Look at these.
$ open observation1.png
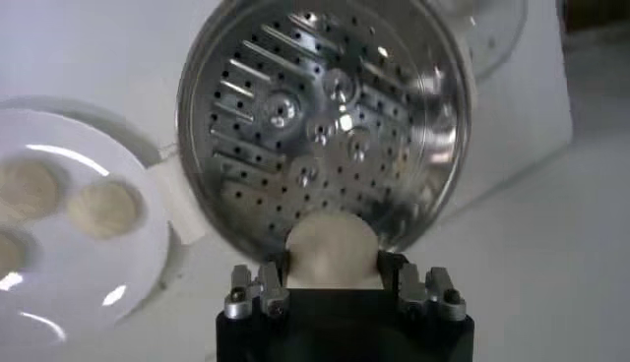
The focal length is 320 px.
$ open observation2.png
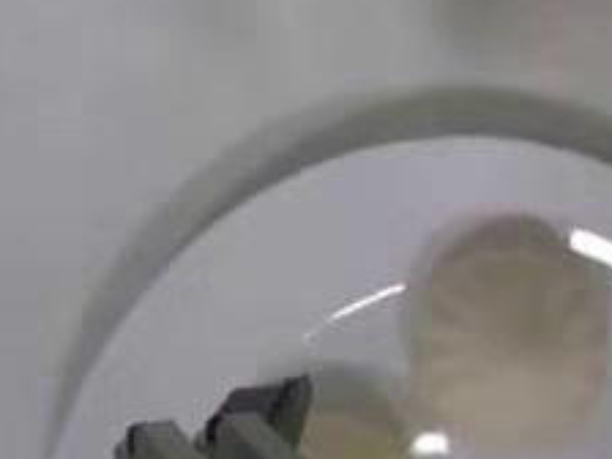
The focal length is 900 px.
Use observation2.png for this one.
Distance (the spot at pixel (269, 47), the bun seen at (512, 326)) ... 148 millimeters
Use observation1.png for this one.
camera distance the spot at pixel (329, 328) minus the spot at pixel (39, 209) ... -278 millimeters
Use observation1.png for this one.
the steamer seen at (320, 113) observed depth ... 362 millimeters
